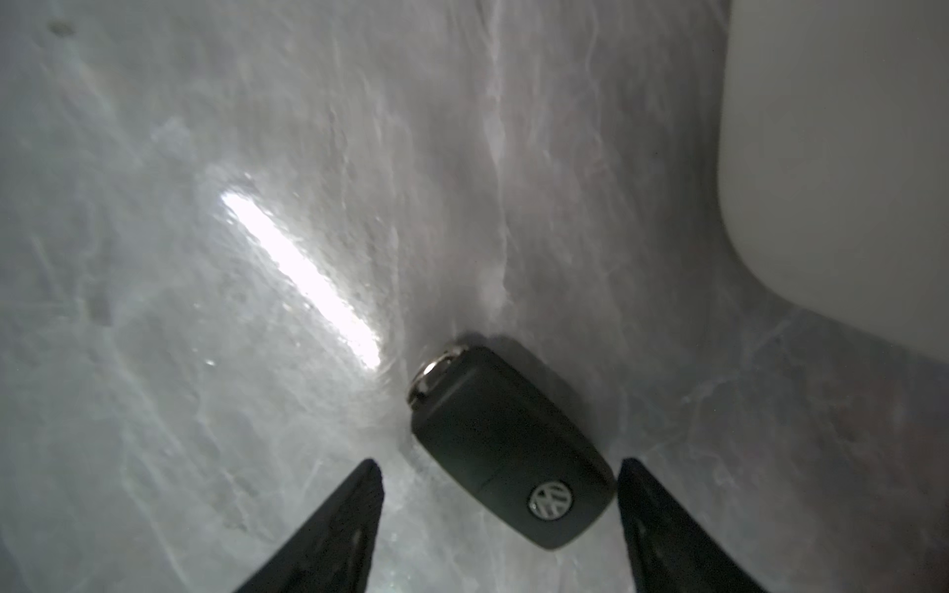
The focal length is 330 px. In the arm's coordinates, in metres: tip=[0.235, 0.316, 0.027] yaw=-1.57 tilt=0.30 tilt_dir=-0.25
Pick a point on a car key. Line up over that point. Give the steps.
Car key: at (507, 446)
Where the gripper would land: (488, 478)
Gap right in the image ≈ 0.006 m
Gap up in the image ≈ 0.010 m
Image right, in the arm's axes = (cos(yaw), sin(yaw)) = (cos(-1.57), sin(-1.57)) = (0.001, -1.000)
Image up, in the arm's axes = (-sin(yaw), cos(yaw)) = (1.000, 0.001)
Move = gap right × image right + gap up × image up = 0.006 × (0.001, -1.000) + 0.010 × (1.000, 0.001) = (0.010, -0.006) m
New position = tip + move = (0.235, 0.316) + (0.010, -0.006) = (0.245, 0.310) m
Distance to move = √(0.010² + (-0.006)²) = 0.012 m
Lined up before moving (within 0.02 m)? 0.012 < 0.02, so yes
